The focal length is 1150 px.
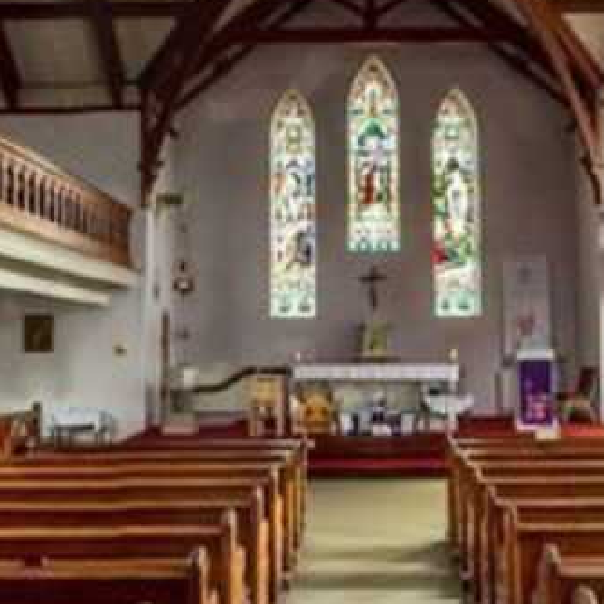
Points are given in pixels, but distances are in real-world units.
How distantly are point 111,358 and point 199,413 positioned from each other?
6.35 feet

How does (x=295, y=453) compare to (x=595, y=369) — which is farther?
(x=595, y=369)

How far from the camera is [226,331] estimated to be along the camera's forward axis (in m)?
15.9

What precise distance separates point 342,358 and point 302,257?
1.52 meters

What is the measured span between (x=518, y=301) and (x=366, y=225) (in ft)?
7.72

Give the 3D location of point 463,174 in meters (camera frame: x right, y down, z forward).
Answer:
(2.26, -1.78, 15.87)

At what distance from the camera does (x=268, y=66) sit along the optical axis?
15966mm

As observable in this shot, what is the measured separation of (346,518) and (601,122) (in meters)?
6.54

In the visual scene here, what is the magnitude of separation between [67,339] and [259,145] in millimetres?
4023

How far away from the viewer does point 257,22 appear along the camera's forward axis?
14725mm

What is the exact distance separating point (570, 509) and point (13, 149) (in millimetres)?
5853

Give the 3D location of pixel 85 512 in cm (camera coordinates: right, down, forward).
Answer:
(-89, 88, 485)

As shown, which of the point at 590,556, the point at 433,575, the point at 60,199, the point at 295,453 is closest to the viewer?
the point at 590,556

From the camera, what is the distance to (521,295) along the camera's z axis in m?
15.6

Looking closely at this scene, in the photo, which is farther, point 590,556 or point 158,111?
point 158,111

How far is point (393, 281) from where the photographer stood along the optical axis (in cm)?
1586

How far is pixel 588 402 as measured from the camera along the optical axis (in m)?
13.9

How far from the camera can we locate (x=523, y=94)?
15.8 meters

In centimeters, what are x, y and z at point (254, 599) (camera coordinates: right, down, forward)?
(-20, 129, 502)

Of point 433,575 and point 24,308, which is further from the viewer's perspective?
point 24,308

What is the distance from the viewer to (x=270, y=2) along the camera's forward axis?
47.3ft

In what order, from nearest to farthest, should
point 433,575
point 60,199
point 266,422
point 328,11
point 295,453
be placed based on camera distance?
point 433,575
point 295,453
point 60,199
point 266,422
point 328,11

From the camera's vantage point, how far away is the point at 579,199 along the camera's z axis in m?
15.1
